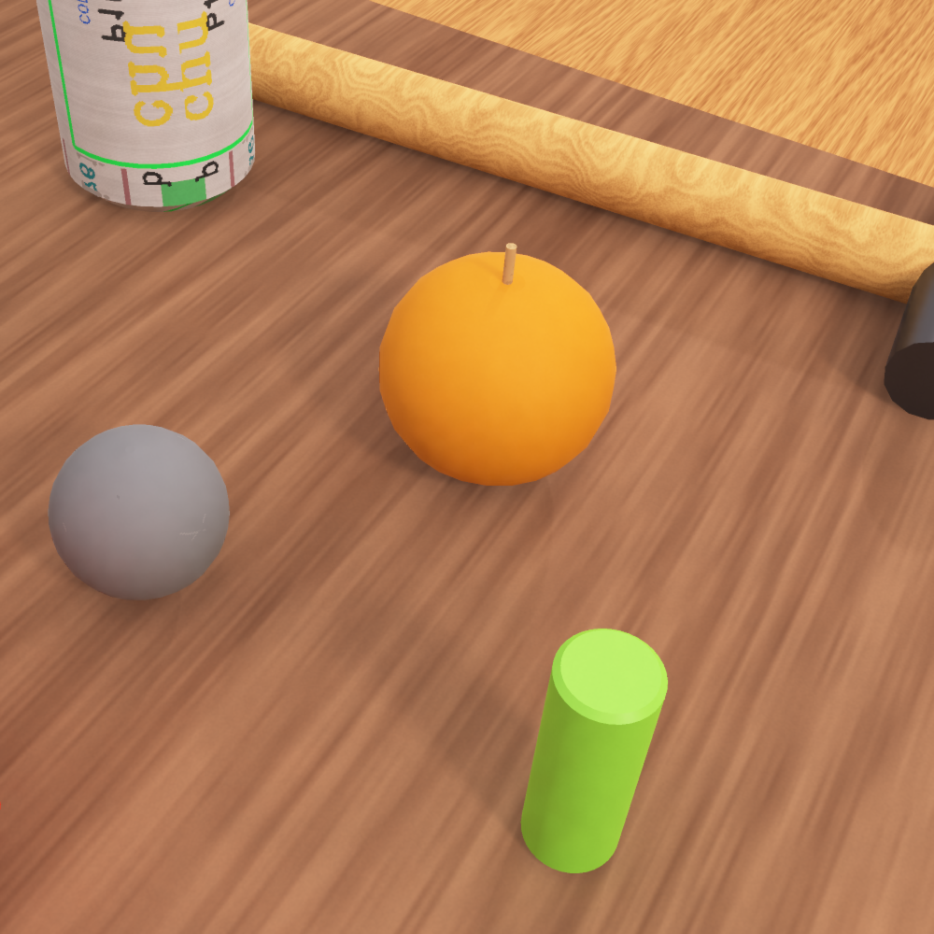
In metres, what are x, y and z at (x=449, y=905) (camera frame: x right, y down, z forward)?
(-0.003, 0.086, 0.246)

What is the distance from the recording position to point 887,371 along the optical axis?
0.354m

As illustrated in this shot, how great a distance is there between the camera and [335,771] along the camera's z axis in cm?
26.5

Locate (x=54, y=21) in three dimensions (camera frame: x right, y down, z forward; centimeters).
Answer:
(-11.8, -12.8, 35.9)

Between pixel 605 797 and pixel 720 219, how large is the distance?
222 mm

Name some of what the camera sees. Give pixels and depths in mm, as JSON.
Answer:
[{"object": "cylinder", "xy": [591, 747], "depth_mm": 219}]

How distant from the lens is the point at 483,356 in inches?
11.37

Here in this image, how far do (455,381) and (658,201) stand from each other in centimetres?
14.3

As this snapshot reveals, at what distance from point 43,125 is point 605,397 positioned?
0.796ft

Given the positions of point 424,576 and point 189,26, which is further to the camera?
point 189,26

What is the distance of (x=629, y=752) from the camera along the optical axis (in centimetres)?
22.1

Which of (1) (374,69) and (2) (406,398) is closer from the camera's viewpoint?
(2) (406,398)

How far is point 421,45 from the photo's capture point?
495 millimetres

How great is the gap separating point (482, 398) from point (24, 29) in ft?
0.980

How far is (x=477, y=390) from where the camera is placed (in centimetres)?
29.0

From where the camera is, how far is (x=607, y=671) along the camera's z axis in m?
0.220

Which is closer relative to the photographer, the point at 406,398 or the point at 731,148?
the point at 406,398

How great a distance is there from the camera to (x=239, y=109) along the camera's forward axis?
39.1cm
